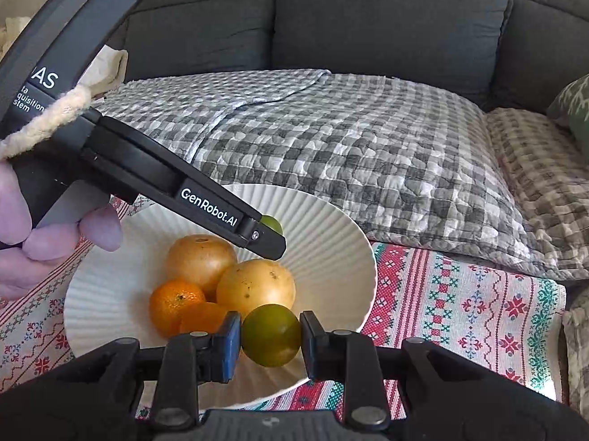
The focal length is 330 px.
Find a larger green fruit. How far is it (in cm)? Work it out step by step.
Location: (271, 334)
Opposite edges: (271, 304), (271, 367)
Apparent span = 367 - 304 = 63 px
Actual span ~ 2.9 cm
Distance from the camera = focal length * actual span / apparent span = 330 * 2.9 / 63 = 15.2 cm
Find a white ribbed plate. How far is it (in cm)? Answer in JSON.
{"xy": [331, 229], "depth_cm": 24.3}
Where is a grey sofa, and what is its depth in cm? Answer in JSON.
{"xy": [362, 14], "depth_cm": 60.3}
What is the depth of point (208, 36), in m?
0.817
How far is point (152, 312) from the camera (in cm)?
19.5
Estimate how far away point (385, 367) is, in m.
0.091
